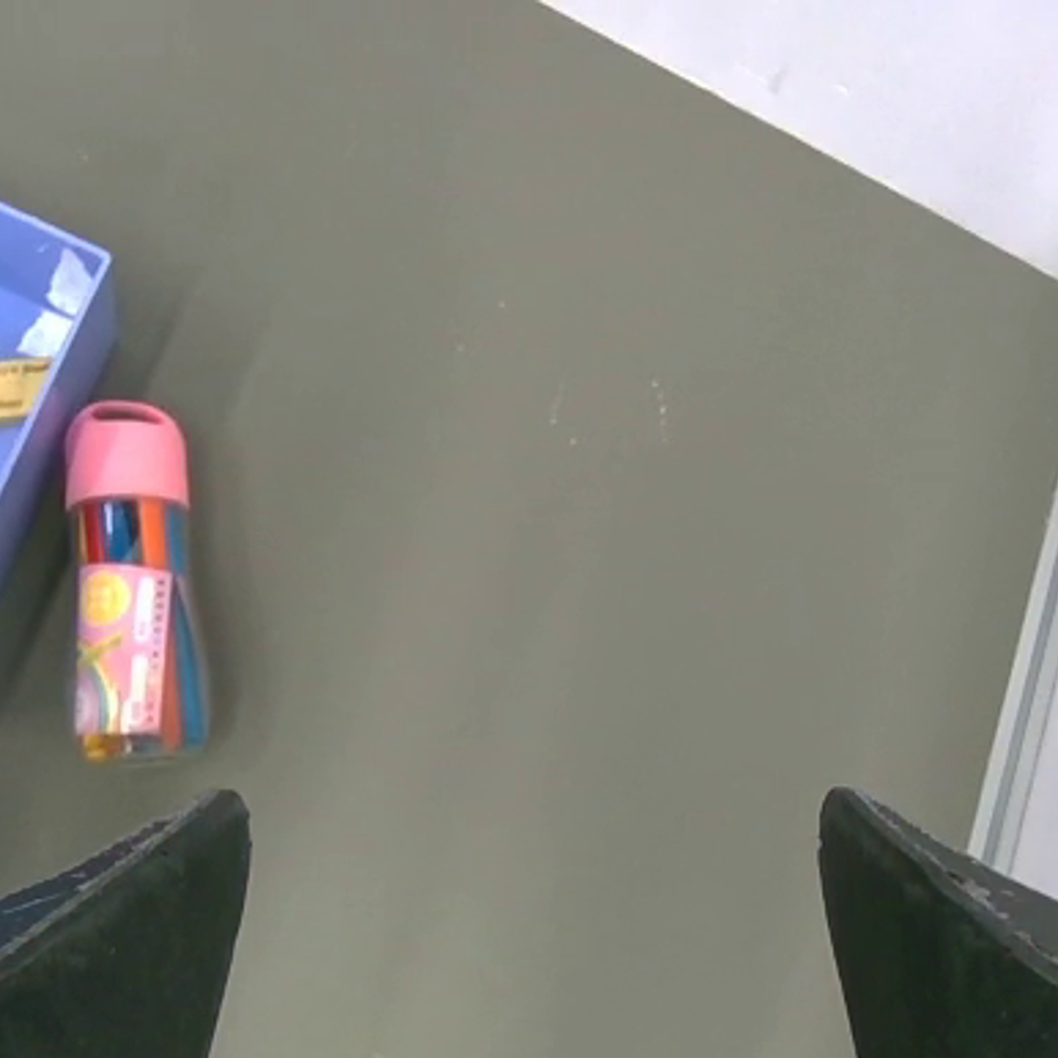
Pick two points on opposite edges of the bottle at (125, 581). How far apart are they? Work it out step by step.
Physical size ≈ 3.7 cm
Edges: (78, 583), (187, 579)
Size in pixels = sqrt((187 - 78)^2 + (583 - 579)^2) = 109 px
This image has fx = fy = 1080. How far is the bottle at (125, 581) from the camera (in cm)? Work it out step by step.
Depth = focal length * physical size / size in pixels = 1080 * 3.7 / 109 = 36.7 cm
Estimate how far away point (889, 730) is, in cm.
49.9
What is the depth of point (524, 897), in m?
0.444
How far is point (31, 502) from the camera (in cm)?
39.4
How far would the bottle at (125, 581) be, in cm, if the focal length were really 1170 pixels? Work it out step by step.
Depth = focal length * physical size / size in pixels = 1170 * 3.7 / 109 = 39.7 cm
